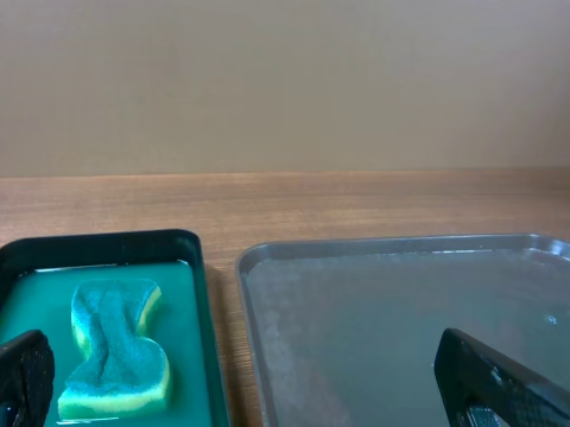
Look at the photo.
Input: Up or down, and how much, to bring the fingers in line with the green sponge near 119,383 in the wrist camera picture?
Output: 13.0 cm down
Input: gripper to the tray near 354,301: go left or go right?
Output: Right
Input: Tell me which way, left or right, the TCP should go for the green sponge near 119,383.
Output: Left
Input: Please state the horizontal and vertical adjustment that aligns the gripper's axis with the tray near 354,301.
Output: 10.3 cm right, 16.1 cm down
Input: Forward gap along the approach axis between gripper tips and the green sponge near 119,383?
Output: 9.9 cm
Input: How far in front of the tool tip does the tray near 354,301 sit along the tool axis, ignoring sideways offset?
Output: 21.9 cm
